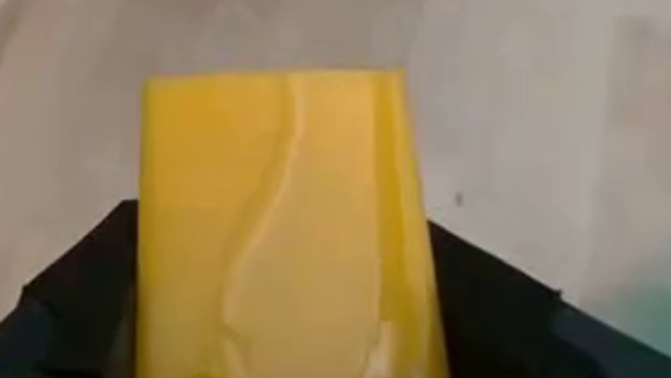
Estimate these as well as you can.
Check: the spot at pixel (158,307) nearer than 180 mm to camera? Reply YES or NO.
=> YES
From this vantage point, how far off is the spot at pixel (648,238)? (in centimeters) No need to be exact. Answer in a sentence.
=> Measured from the camera, the spot at pixel (648,238) is 36 cm away.
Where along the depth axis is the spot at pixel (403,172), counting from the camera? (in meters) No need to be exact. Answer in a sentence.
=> From the viewpoint of this photo, the spot at pixel (403,172) is 0.09 m away.
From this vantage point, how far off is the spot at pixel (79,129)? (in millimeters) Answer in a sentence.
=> The spot at pixel (79,129) has a depth from the camera of 346 mm.
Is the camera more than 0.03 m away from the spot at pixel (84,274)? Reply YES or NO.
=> YES
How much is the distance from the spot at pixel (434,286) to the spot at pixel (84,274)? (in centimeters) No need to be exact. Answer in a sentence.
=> The vector from the spot at pixel (434,286) to the spot at pixel (84,274) has a length of 4 cm.
